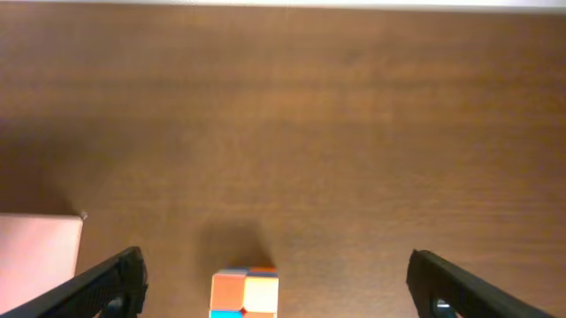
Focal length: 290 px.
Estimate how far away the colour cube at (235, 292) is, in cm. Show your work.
Real span: about 4.9 cm
Edge pixels: (211, 292), (277, 292)
Span in pixels = 277 - 211 = 66 px
Distance = focal length * real span / span in pixels = 290 * 4.9 / 66 = 21.5 cm
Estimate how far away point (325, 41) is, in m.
0.327
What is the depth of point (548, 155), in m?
0.297
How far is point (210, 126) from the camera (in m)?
0.300
